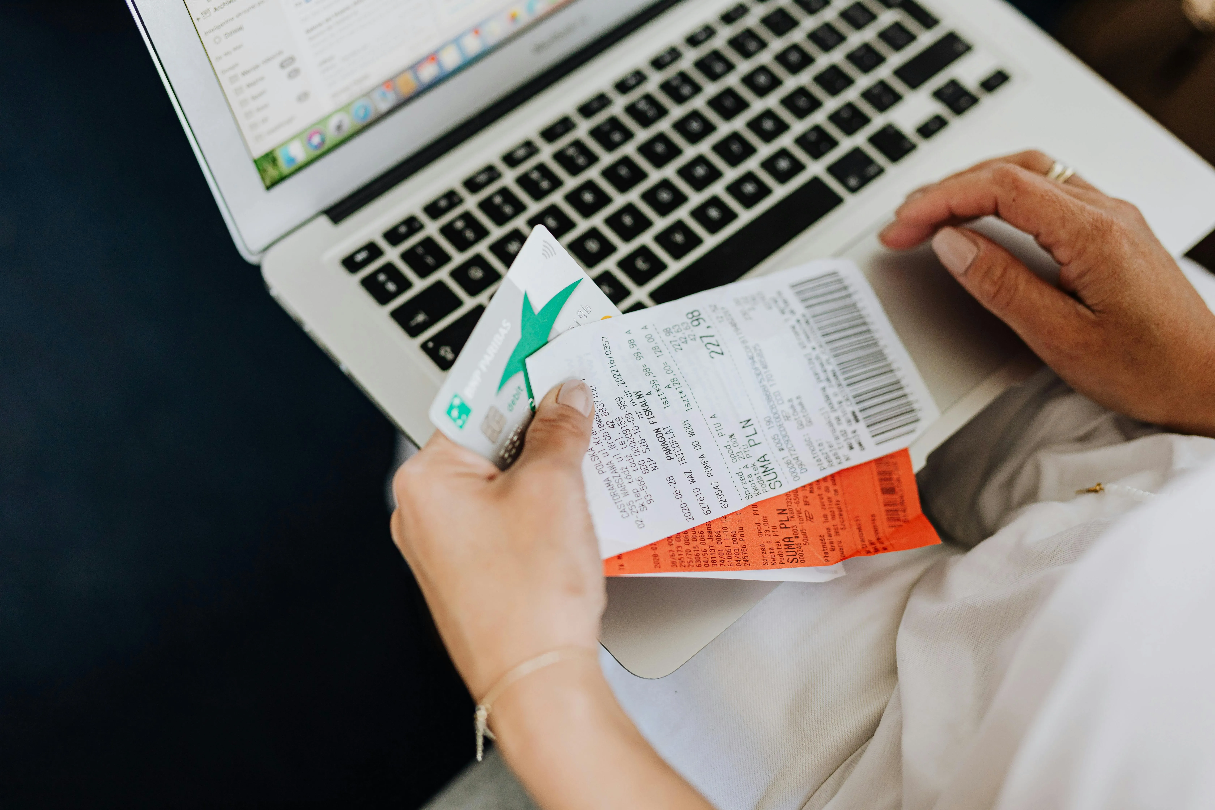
the black keyboard key at (752,241) length estimate: 4 inches.
nearer item, the bnp paribas card at (508,341) vs the black keyboard key at (752,241): The bnp paribas card.
the orange receipt at (798,526) z-depth: 16 inches.
width (the receipt at (735,398)): 3 inches.
